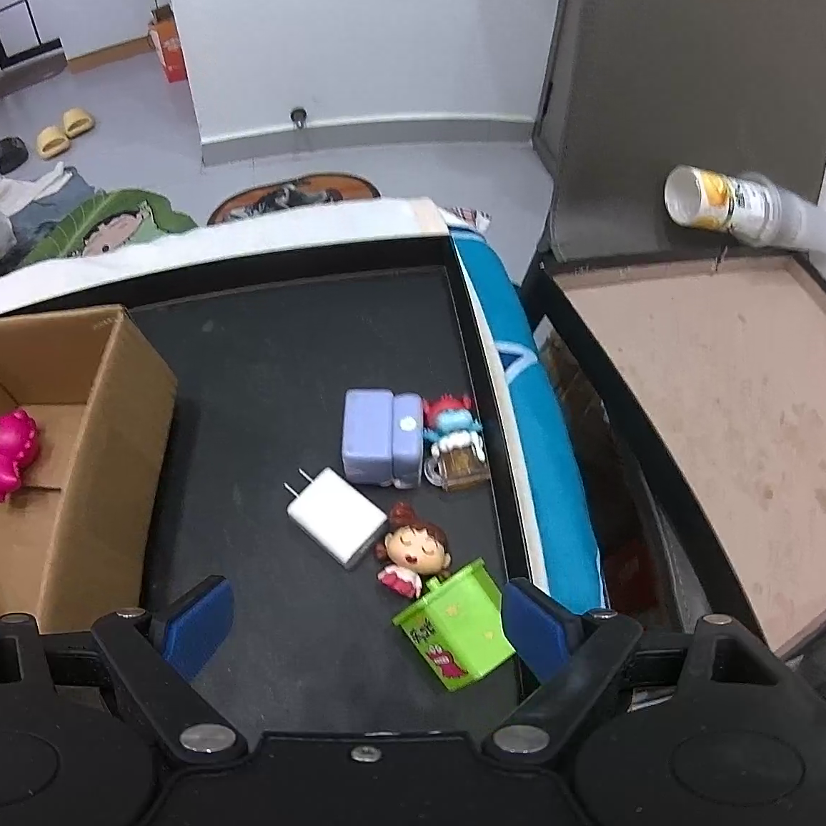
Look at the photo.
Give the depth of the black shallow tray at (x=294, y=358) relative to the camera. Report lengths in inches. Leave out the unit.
14.7

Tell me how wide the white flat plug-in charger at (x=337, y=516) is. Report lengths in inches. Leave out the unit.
2.0

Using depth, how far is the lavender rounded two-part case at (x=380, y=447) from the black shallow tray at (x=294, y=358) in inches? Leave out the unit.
4.7

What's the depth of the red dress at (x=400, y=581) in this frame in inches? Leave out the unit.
11.2

